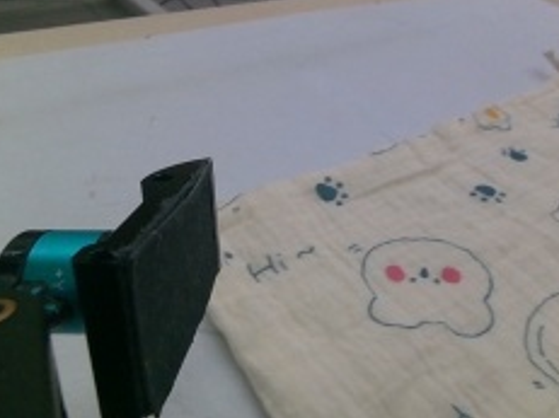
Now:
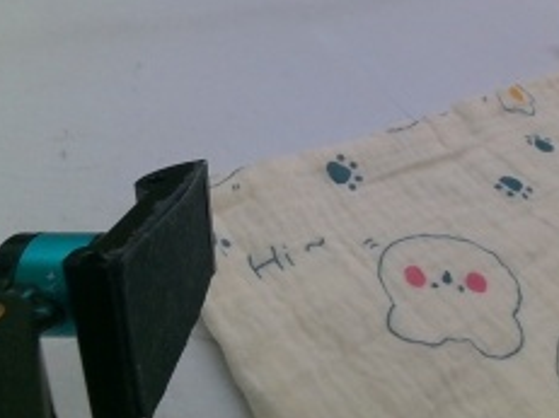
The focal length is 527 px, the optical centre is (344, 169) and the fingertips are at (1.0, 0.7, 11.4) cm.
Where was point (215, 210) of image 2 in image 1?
[219, 227]
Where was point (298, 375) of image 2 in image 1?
[291, 356]
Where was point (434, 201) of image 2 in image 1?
[413, 210]
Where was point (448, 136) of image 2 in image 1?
[427, 154]
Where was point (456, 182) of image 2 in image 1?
[434, 193]
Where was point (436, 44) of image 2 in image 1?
[418, 77]
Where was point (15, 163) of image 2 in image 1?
[53, 204]
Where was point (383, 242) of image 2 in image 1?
[366, 247]
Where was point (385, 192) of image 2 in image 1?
[369, 205]
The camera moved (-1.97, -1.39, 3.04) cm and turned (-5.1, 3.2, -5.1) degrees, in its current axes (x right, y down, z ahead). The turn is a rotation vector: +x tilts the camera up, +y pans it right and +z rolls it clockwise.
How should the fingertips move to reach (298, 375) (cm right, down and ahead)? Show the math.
Same point in image 1: (291, 356)
Lens distortion: small
Corrected for the turn = (291, 356) rotated by (5.1, -3.2, 5.1) degrees = (249, 299)
Disparity in y = 299 - 375 = -76 px
Pixels from centre = 299 - 169 = 130 px
Depth = (focal length * move down - pixels from centre * move ahead) / disparity = (527 * (-1.39) - 130 * 3.04) / (-76) = (-732.53 - 395.2) / (-76) = -1127.73 / (-76) = 14.8 cm
Right of the camera = (x - centre x) * depth / focal length = (298 - 344) * 14.8 / 527 = -1.3 cm
Down from the camera = (y - centre y) * depth / focal length = (375 - 169) * 14.8 / 527 = 5.8 cm
Offset = (right, down, depth) - fingertips = (-1.3, 5.8, 14.8) - (1.0, 0.7, 11.4) = (-2.3, 5.1, 3.4) cm
Would closing now pinch that exact spot? no
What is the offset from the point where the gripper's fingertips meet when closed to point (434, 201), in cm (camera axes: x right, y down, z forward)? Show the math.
Same point in image 1: (413, 210)
Lens distortion: small
Corrected for the turn = (413, 210) rotated by (5.1, -3.2, 5.1) degrees = (381, 168)
Disparity in x = 381 - 434 = -53 px
Pixels from centre = 381 - 344 = 37 px
Depth = (focal length * move right - pixels from centre * move ahead) / disparity = (527 * (-1.97) - 37 * 3.04) / (-53) = (-1038.19 - 112.48) / (-53) = -1150.67 / (-53) = 21.7 cm
Right of the camera = (x - centre x) * depth / focal length = (434 - 344) * 21.7 / 527 = 3.7 cm
Down from the camera = (y - centre y) * depth / focal length = (201 - 169) * 21.7 / 527 = 1.3 cm
Offset = (right, down, depth) - fingertips = (3.7, 1.3, 21.7) - (1.0, 0.7, 11.4) = (2.7, 0.6, 10.3) cm
Would closing now pinch that exact spot? no
